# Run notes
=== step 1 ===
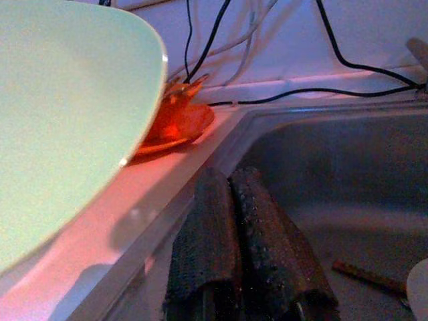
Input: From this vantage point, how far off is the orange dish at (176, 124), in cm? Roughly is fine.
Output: 39
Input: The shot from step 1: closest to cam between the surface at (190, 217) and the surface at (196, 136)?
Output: surface at (190, 217)
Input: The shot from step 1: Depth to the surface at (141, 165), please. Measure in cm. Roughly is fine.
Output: 32
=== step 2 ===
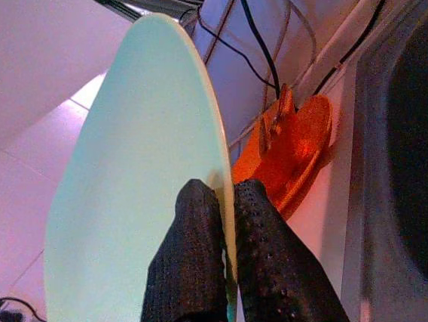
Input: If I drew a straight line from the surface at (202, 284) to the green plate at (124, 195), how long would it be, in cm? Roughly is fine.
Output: 12
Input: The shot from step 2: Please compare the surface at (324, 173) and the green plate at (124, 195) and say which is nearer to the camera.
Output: green plate at (124, 195)
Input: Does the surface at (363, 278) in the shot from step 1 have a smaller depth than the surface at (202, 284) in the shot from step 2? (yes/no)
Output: no
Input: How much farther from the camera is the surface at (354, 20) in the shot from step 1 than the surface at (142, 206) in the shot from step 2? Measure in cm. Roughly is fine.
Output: 24
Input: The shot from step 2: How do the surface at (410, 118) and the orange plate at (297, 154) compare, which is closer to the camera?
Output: surface at (410, 118)
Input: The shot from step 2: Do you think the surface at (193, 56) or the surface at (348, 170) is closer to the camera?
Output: surface at (193, 56)
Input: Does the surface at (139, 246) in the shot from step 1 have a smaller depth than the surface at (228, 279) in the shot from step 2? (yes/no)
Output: no
